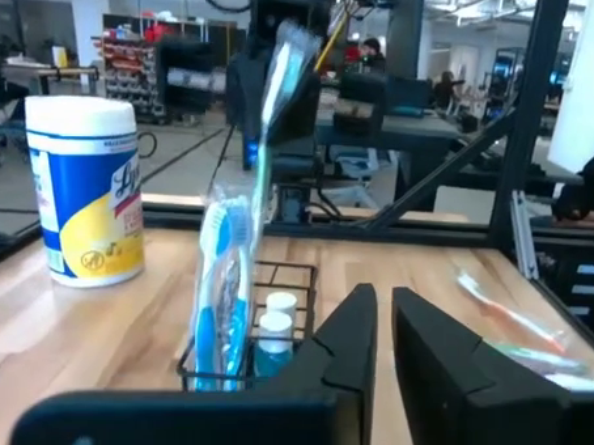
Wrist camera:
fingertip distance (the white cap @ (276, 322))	0.201 meters
